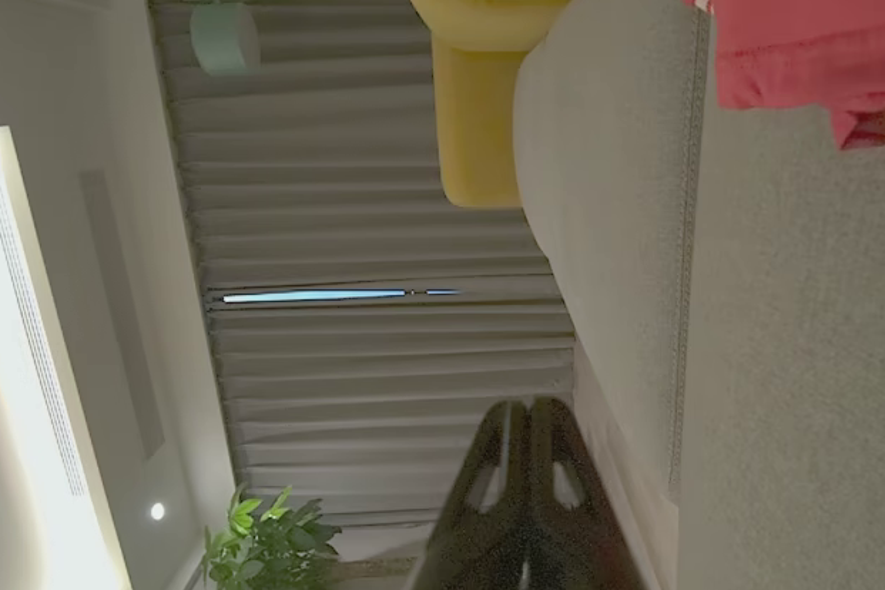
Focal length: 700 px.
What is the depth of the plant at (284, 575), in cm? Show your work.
True span ≈ 60.8 cm
Edges: (203, 582), (331, 572)
Span in pixels = √((331 - 203)² + (582 - 572)²) = 128 px
Depth = focal length · true span / span in pixels = 700 · 60.8 / 128 = 332.5 cm
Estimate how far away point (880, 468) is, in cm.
19.7
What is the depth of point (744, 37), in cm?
20.2
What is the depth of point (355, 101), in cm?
345.5
